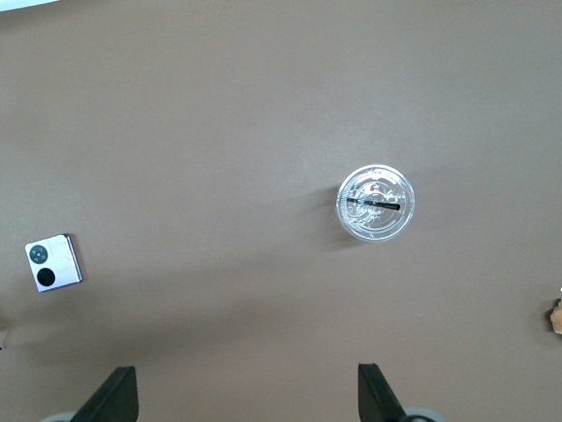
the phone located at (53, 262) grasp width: 84 millimetres
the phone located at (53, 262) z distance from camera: 636 millimetres
